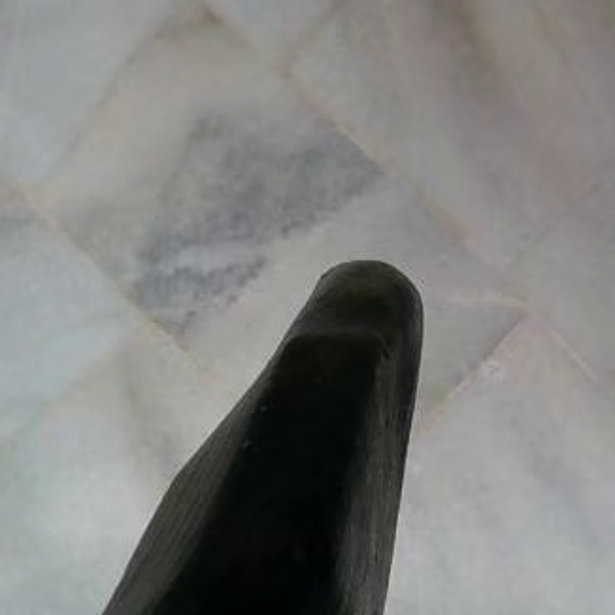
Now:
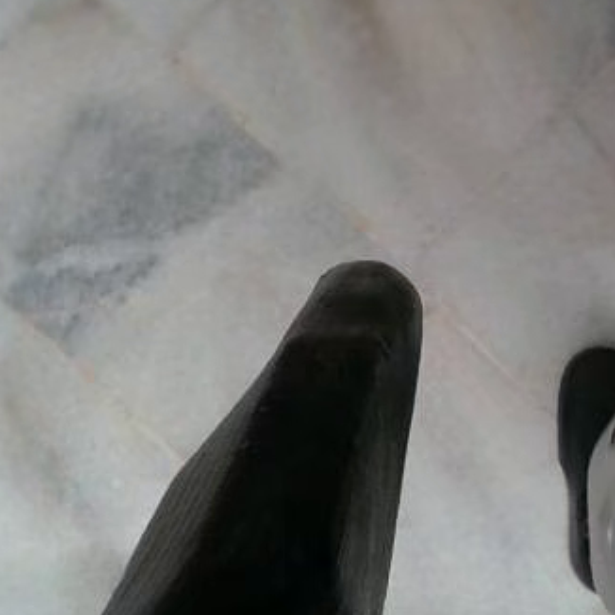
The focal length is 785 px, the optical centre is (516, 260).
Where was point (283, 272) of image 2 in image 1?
hidden
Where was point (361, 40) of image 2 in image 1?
[461, 54]
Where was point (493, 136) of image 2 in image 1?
[587, 148]
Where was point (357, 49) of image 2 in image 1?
[457, 63]
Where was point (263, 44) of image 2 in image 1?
[368, 58]
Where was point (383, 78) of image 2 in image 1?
[482, 90]
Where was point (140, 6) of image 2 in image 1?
[255, 23]
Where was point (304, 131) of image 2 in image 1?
[405, 141]
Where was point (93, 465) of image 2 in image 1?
hidden
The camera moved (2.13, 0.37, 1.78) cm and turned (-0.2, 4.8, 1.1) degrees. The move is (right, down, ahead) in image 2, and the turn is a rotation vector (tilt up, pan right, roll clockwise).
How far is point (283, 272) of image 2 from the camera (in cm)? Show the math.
Match in image 1: hidden, so can't triangulate
Depth by eye ≈ 65.4 cm
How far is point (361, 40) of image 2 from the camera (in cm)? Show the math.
Match in image 1: (461, 54)
Lens distortion: small
Without the rotation = (461, 54) rotated by (0.2, -4.8, -1.1) degrees = (390, 51)
Disparity in x = 390 - 361 = 29 px
Pixels from centre = 390 - 516 = -126 px
Depth = (focal length * move right - pixels from centre * move ahead) / disparity = (785 * 2.13 - (-126) * 1.78) / 29 = (1672.05 - (-224.28)) / 29 = 1896.33 / 29 = 65.4 cm
